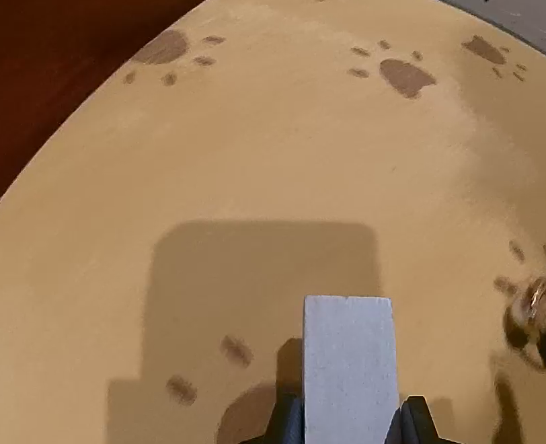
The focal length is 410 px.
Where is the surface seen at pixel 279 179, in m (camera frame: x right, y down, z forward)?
(0.003, -0.020, 0.192)

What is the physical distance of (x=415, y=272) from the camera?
17.2 centimetres

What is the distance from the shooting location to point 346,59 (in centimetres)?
25.5

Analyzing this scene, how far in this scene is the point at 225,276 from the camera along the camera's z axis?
16.2 centimetres

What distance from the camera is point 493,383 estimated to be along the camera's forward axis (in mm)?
147

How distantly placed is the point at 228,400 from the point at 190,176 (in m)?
0.100

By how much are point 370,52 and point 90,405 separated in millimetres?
260

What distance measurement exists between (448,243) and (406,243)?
22 millimetres

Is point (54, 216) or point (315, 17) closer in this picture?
point (54, 216)

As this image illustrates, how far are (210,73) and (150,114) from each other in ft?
0.147

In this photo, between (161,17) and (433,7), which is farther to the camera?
(433,7)

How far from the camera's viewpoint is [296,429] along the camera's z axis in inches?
3.97

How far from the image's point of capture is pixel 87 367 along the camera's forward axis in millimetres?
137

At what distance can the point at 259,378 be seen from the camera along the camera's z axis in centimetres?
14.1

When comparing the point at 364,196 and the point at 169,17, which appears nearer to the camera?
the point at 364,196

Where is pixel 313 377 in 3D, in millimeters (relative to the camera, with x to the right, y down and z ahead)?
(11, 44, 113)

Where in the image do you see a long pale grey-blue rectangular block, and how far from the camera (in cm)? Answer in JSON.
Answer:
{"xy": [352, 436], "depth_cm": 10.2}

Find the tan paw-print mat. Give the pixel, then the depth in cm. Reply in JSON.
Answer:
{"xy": [281, 180], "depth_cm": 19.2}

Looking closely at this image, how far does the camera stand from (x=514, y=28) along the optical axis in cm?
126.7
